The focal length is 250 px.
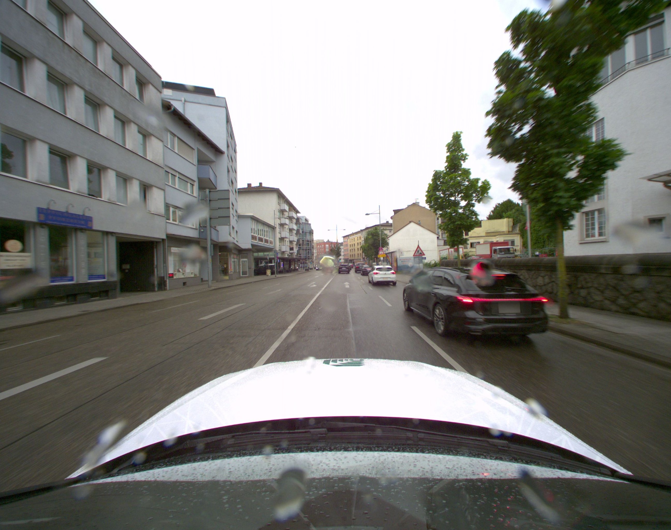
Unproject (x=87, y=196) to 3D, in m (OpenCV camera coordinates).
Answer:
(-12.44, -3.25, 12.37)

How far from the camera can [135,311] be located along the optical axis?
10.0 m

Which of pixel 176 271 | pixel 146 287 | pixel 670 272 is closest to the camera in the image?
pixel 670 272

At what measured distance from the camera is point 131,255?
17.5m

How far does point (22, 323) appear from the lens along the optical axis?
823 centimetres

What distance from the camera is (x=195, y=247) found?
21.7 metres

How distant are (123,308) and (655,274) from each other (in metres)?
17.9

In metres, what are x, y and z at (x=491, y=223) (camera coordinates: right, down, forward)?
(39.29, -10.27, 65.02)

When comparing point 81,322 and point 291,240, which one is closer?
point 81,322

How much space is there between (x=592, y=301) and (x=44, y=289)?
20060 millimetres

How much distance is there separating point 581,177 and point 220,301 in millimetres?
13087

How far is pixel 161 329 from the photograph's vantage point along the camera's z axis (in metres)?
6.37

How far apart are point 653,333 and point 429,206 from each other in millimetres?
8902

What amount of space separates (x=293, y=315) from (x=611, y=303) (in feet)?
28.9

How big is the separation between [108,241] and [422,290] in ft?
53.7

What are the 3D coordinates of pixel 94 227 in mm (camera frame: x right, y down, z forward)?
(-12336, -1768, 12617)

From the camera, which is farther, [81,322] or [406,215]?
[406,215]

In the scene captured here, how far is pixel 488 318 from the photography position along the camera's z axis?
14.3ft

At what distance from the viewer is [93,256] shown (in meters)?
13.6

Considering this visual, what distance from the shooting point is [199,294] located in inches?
646

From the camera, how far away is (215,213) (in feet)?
66.1

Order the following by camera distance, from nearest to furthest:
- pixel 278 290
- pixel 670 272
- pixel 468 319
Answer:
pixel 468 319, pixel 670 272, pixel 278 290

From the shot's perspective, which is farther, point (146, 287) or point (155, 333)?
point (146, 287)
